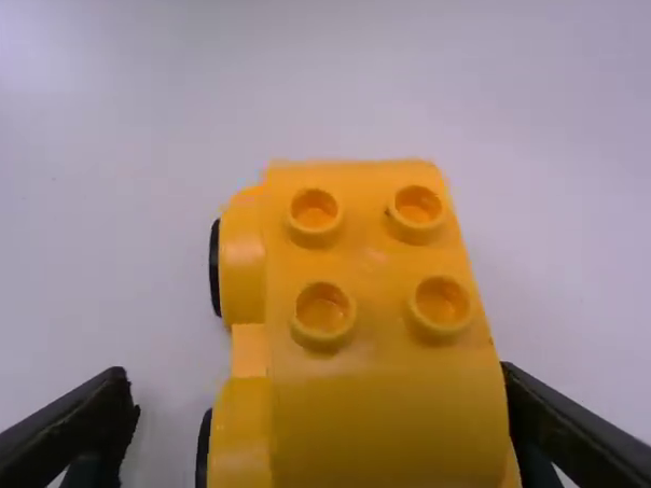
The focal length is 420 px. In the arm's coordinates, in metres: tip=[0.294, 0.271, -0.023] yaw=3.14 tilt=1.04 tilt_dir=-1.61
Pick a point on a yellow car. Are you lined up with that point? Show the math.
Yellow car: pixel (381, 412)
Going straight down, the gripper lands at: (310, 389)
Offset right in the picture ~ 0.009 m
Offset up in the picture ~ -0.010 m
Picture right, in the arm's axes = (cos(yaw), sin(yaw)) = (cos(3.14), sin(3.14)) = (-1.000, 0.002)
Picture up, in the arm's axes = (-sin(yaw), cos(yaw)) = (-0.002, -1.000)
Move = offset right * picture right + offset up * picture up = 0.009 * (-1.000, 0.002) + (-0.010) * (-0.002, -1.000) = (-0.009, 0.010) m
Goal = tip + move = (0.294, 0.271) + (-0.009, 0.010) = (0.285, 0.281) m
Length of the move = sqrt((-0.009)**2 + 0.010**2) = 0.013 m
Lined up (within 0.02 m)? 0.013 < 0.02, so yes
